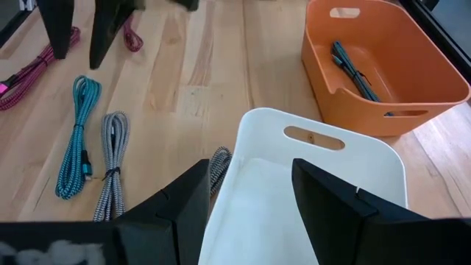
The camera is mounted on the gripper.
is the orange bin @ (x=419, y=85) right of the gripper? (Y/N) Y
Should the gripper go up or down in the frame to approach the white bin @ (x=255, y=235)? down
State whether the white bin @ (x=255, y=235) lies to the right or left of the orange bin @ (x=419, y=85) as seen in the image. left
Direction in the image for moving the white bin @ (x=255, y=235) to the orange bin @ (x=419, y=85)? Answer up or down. up
